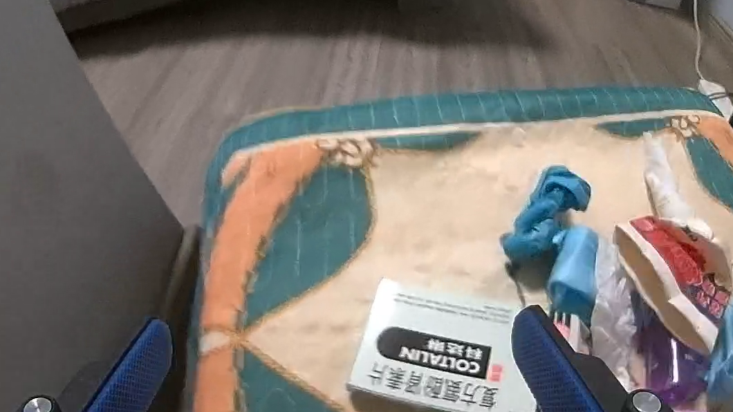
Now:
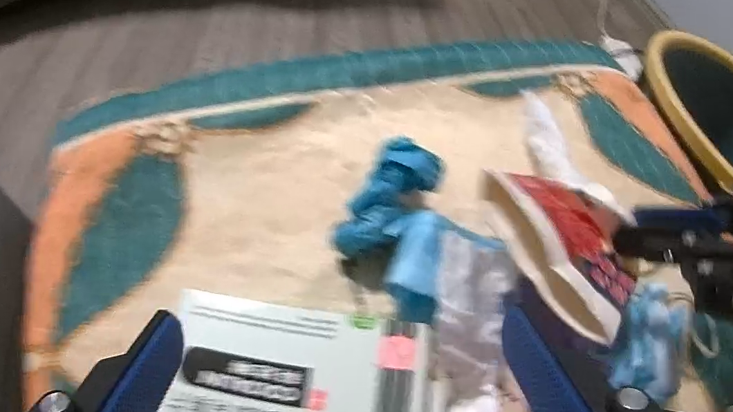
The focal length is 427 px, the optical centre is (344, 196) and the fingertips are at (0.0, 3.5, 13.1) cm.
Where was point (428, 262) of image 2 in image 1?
[584, 264]
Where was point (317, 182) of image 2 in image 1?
[484, 200]
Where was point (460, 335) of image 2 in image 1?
[610, 319]
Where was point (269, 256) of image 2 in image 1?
[447, 258]
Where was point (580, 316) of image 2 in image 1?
[685, 332]
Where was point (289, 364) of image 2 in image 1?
[472, 343]
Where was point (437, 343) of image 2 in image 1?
[587, 329]
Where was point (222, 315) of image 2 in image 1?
[417, 302]
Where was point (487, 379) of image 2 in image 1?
[620, 362]
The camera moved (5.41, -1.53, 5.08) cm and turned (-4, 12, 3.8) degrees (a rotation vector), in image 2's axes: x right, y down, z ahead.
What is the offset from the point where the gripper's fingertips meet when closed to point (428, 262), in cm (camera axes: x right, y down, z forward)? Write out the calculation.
In image 1: (584, 264)
Lens distortion: too large to triangulate
Depth by eye ≈ 20.2 cm
Right of the camera = (x - centre x) × depth / focal length = (428 - 344) × 20.2 / 427 = 4.0 cm
Down from the camera = (y - centre y) × depth / focal length = (262 - 196) × 20.2 / 427 = 3.1 cm
Offset = (right, down, depth) - fingertips = (4.0, 3.1, 20.2) - (0.0, 3.5, 13.1) = (4.0, -0.4, 7.1) cm
Between the fingers? no
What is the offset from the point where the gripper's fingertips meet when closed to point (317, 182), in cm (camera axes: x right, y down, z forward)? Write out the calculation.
In image 1: (484, 200)
Lens distortion: too large to triangulate
Depth by eye ≈ 26.6 cm
Right of the camera = (x - centre x) × depth / focal length = (317 - 344) × 26.6 / 427 = -1.7 cm
Down from the camera = (y - centre y) × depth / focal length = (182 - 196) × 26.6 / 427 = -0.9 cm
Offset = (right, down, depth) - fingertips = (-1.7, -0.9, 26.6) - (0.0, 3.5, 13.1) = (-1.7, -4.4, 13.5) cm
Between the fingers? no
